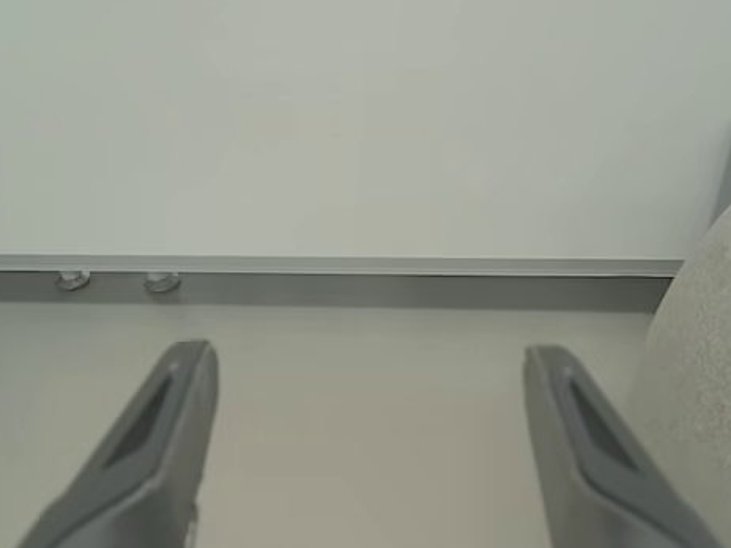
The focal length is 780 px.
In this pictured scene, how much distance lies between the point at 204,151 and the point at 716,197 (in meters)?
0.467

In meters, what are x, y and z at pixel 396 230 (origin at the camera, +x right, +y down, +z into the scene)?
(0.030, -0.043, 0.758)

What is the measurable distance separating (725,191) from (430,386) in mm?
316

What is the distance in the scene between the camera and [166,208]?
0.762 metres

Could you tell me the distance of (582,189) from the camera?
2.349 ft

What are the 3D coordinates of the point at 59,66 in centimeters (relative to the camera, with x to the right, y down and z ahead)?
(-26.7, -18.2, 67.4)

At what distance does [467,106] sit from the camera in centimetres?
67.0

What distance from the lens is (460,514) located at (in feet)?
2.043

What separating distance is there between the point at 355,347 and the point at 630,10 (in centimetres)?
39.4

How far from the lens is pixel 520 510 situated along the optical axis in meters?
0.620

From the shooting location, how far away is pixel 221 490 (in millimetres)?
654

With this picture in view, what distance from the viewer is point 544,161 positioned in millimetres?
699

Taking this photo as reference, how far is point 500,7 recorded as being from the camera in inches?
24.14

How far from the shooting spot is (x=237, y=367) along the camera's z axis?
771 millimetres

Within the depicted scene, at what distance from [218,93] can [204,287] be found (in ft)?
0.885

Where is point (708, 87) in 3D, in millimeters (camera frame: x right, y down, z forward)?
(280, -153, 644)

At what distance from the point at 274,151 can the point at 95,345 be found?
291 millimetres

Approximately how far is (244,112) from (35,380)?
348 mm
